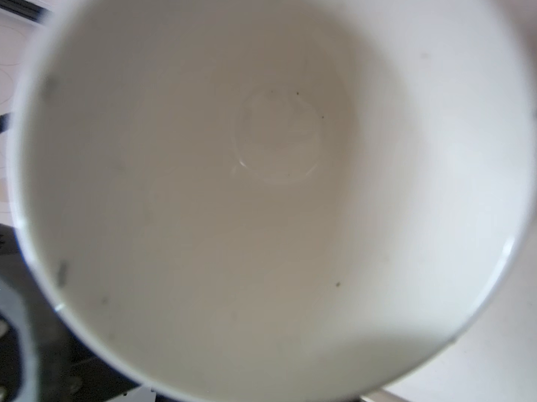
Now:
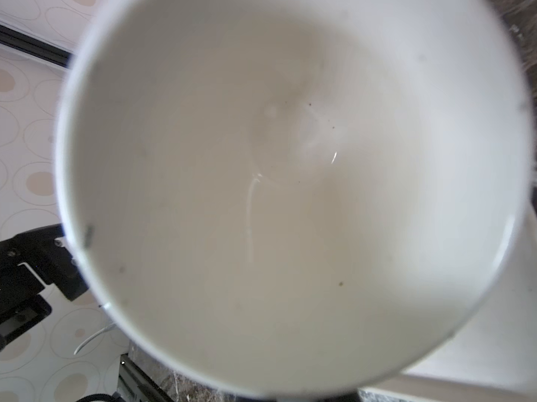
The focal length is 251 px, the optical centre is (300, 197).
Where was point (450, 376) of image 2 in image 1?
out of view
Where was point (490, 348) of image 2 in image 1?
out of view
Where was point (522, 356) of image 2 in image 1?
out of view
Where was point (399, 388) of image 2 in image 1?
out of view
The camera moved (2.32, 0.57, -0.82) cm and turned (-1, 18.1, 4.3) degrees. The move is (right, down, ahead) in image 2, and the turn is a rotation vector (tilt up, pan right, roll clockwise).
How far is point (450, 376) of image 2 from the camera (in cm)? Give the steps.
Same point in image 1: out of view, so can't triangulate
Estimated depth ≈ 13.4 cm
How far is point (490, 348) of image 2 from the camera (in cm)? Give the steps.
Same point in image 1: out of view, so can't triangulate
Estimated depth ≈ 12.4 cm
